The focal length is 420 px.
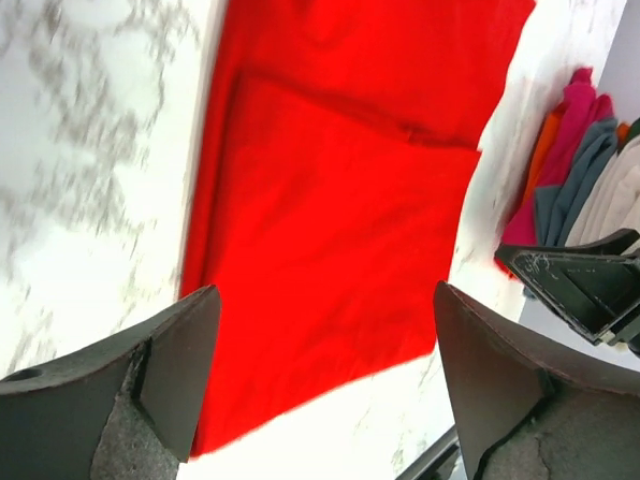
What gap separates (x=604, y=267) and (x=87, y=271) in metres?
0.336

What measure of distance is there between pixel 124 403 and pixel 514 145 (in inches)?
18.17

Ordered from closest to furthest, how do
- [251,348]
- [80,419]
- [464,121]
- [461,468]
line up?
[80,419] < [251,348] < [464,121] < [461,468]

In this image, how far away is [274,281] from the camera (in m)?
0.231

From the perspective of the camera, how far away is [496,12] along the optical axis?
0.311 meters

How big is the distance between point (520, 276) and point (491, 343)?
26.4cm

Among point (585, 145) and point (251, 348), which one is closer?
point (251, 348)

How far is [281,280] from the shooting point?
23.5 centimetres

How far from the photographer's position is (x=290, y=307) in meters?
0.247

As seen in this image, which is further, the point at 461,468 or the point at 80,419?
the point at 461,468

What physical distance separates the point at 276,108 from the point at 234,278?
0.277ft

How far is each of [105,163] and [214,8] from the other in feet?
0.249

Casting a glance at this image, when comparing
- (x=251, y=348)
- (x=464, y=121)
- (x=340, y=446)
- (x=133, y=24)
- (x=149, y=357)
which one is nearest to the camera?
(x=149, y=357)

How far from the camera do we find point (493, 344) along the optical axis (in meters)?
0.093

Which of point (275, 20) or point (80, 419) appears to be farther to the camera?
point (275, 20)

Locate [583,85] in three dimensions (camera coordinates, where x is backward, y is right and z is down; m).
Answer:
(-0.451, 0.289, -0.170)

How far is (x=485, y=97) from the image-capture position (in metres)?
0.337

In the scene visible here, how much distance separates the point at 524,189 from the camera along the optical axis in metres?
0.517

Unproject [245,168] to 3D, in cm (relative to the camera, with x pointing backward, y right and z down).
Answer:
(-19.6, -3.5, -3.3)

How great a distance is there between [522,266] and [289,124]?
228 mm

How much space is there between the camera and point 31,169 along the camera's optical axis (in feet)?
0.471

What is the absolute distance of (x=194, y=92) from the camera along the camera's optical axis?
0.175m

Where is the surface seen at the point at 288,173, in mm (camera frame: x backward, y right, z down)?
(-215, -16, -34)
